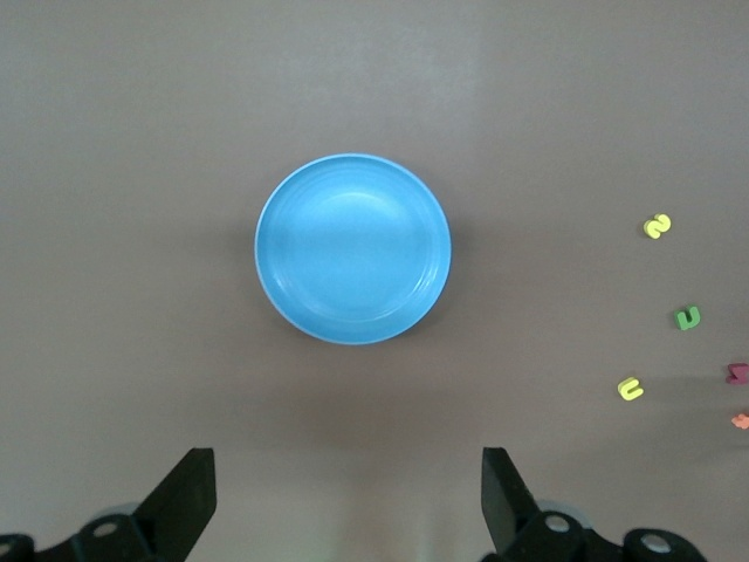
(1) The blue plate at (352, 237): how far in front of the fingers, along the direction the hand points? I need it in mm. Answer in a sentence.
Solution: The approach-axis offset between the TCP and the blue plate at (352, 237) is 316 mm.
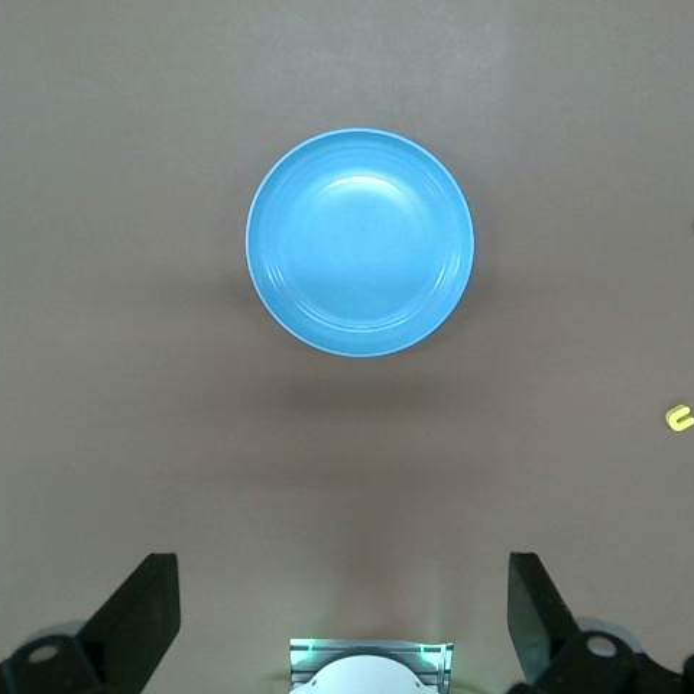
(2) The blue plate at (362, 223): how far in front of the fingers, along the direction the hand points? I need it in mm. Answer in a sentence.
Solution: The approach-axis offset between the TCP and the blue plate at (362, 223) is 347 mm.
